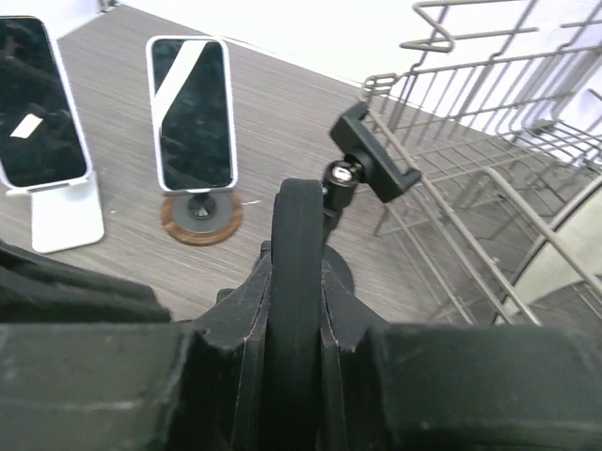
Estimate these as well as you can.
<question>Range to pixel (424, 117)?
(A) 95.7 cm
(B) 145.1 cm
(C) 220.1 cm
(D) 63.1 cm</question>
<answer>(D)</answer>
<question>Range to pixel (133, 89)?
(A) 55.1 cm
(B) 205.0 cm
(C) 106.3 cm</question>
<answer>(A)</answer>
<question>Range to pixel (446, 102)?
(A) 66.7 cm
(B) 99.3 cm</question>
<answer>(A)</answer>
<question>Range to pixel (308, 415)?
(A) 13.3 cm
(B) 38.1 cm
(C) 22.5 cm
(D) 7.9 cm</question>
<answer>(D)</answer>
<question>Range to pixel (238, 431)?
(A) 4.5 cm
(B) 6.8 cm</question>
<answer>(B)</answer>
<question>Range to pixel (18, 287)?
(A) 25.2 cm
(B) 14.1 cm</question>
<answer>(B)</answer>
